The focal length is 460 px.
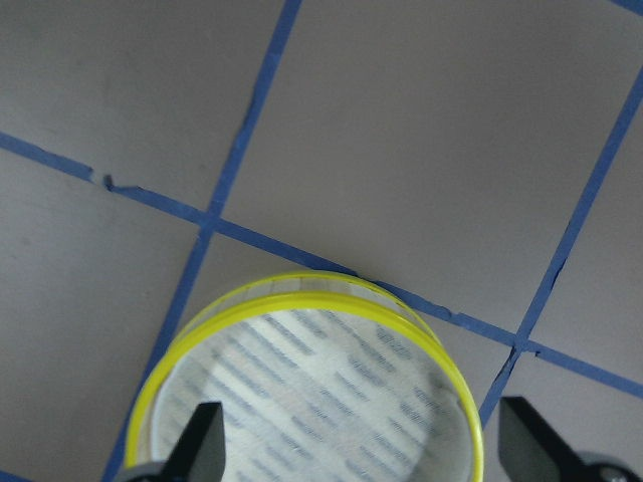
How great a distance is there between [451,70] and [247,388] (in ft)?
0.817

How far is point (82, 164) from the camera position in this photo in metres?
0.306

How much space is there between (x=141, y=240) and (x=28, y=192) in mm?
79

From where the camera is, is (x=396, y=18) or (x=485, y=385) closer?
(x=396, y=18)

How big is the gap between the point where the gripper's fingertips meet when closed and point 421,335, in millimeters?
135

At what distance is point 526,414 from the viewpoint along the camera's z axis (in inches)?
5.18

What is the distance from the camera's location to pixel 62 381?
0.329m

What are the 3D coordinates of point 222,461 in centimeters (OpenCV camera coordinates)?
(-3.0, 6.5, 13.5)

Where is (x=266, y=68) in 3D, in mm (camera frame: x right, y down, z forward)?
(-39, -109, 300)

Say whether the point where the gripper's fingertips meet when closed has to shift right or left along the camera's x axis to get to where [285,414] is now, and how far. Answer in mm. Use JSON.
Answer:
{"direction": "left", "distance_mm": 39}

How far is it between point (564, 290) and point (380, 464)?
178 mm

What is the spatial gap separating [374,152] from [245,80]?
0.314ft

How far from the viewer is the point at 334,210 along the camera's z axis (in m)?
0.315

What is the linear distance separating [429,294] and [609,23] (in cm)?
21.4

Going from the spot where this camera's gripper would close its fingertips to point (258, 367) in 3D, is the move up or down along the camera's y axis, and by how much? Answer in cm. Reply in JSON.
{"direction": "down", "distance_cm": 2.6}

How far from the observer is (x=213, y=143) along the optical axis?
30.6 cm

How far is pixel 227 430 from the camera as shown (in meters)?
0.313

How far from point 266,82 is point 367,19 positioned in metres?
0.076

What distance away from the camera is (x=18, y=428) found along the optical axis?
1.092ft

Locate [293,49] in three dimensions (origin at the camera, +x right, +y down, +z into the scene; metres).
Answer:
(-0.022, -0.121, 0.298)

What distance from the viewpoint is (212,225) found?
0.314 meters

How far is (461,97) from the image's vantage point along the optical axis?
30.6 centimetres

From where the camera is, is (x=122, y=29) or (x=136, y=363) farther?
(x=136, y=363)

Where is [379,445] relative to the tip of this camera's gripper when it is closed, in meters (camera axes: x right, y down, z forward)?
(0.025, 0.084, 0.162)
